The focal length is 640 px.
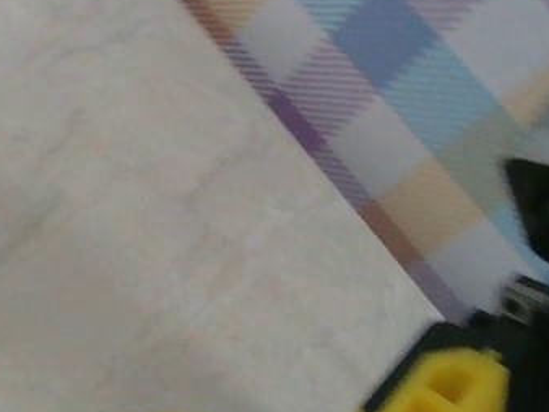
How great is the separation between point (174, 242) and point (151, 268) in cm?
3.8

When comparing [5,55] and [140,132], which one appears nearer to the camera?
[5,55]

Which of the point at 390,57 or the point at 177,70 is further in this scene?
the point at 390,57

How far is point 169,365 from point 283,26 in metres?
0.462

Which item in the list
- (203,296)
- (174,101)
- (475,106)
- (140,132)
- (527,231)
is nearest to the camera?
(527,231)

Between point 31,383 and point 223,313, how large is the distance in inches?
6.81

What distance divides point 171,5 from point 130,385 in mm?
462

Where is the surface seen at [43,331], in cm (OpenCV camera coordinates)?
(-15.0, 8.2, 39.6)

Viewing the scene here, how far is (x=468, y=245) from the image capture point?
74.2cm

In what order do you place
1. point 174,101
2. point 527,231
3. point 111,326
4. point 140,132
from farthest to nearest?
point 174,101 > point 140,132 > point 111,326 > point 527,231

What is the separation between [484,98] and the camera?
0.684 metres

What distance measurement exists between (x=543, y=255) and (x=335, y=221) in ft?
1.639

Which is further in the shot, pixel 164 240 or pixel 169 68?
pixel 169 68

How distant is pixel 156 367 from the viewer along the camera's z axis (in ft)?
1.438

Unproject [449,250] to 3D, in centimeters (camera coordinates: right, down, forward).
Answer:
(19.4, 5.1, 75.4)

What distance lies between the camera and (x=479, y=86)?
68.3cm

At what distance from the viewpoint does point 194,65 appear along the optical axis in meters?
0.676

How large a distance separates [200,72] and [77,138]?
8.09 inches

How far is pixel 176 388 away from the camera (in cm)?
43.9

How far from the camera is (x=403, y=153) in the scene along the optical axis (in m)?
0.744

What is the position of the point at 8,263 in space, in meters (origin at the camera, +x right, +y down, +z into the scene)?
(-0.178, 0.039, 0.408)

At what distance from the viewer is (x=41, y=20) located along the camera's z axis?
563 mm

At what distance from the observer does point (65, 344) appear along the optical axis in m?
0.402
